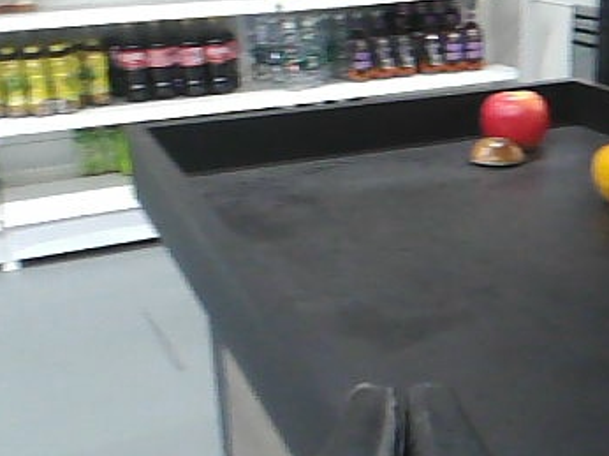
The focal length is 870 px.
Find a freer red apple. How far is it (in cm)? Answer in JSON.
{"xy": [516, 115], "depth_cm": 121.6}
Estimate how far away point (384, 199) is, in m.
1.067
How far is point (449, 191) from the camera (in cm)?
110.0
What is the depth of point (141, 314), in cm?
232.3
